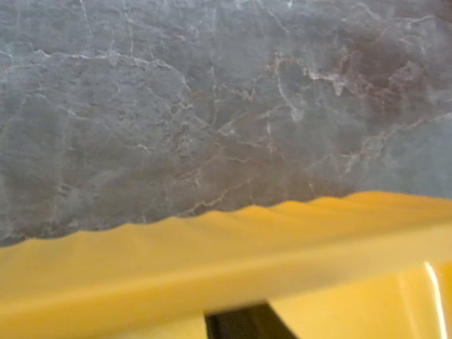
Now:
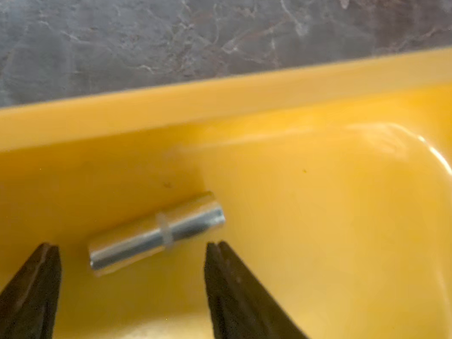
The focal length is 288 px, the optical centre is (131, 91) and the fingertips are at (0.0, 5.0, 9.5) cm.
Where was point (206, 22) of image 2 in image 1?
[205, 102]
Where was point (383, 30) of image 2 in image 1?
[373, 118]
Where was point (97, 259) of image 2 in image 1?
out of view
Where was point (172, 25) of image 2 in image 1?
[171, 104]
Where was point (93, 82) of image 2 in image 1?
[88, 160]
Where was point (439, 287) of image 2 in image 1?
out of view
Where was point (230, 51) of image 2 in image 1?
[226, 134]
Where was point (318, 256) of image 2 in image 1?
out of view
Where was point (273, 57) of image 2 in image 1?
[268, 142]
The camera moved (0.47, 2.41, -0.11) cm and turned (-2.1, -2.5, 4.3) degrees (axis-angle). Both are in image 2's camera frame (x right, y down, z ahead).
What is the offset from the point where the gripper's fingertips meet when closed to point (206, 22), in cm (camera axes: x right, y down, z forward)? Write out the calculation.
Same point in image 1: (205, 102)
Lens distortion: small
Without the rotation = (205, 102) rotated by (2.1, 2.5, -4.3) degrees = (219, 85)
Disparity in y = 85 - 22 = 63 px
Pixels from centre = 85 - 91 = -6 px
Depth = (focal length * move down - pixels from centre * move ahead) / disparity = (288 * 2.41 - (-6) * (-0.11)) / 63 = (694.08 - 0.66) / 63 = 693.42 / 63 = 11.0 cm
Right of the camera = (x - centre x) * depth / focal length = (206 - 131) * 11.0 / 288 = 2.9 cm
Down from the camera = (y - centre y) * depth / focal length = (22 - 91) * 11.0 / 288 = -2.6 cm
From the fingertips = (right, down, depth) - fingertips = (2.9, -2.6, 11.0) - (0.0, 5.0, 9.5) = (2.9, -7.6, 1.5) cm
Between the fingers? no
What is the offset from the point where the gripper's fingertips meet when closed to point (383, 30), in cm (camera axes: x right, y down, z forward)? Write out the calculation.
Same point in image 1: (373, 118)
Lens distortion: small, but non-square pixels can throw off triangulation
Depth: about 12.8 cm
Right of the camera = (x - centre x) * depth / focal length = (383 - 131) * 12.8 / 288 = 11.2 cm
Down from the camera = (y - centre y) * depth / focal length = (30 - 91) * 12.8 / 288 = -2.7 cm
From the fingertips = (right, down, depth) - fingertips = (11.2, -2.7, 12.8) - (0.0, 5.0, 9.5) = (11.2, -7.7, 3.3) cm
Between the fingers? no
